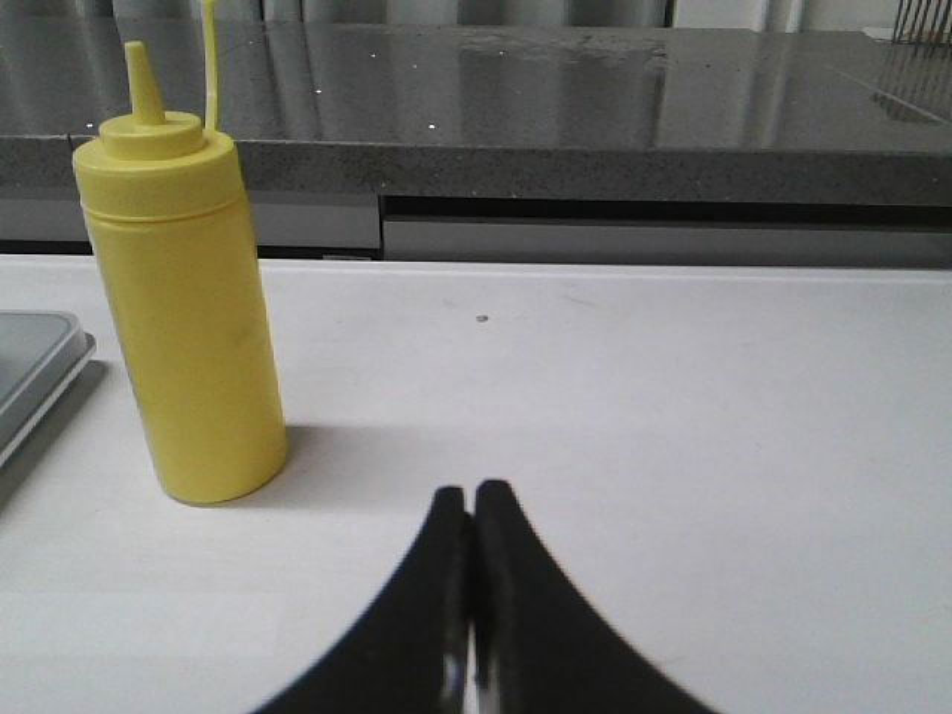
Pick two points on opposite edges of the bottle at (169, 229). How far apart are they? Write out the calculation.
Real size ≈ 19.8 cm
Opposite edges: (133, 41), (221, 500)
Size in the image = √((221 − 133)² + (500 − 41)²) = 467 px
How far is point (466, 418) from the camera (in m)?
0.41
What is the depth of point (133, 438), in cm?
38.9
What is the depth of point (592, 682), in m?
0.07
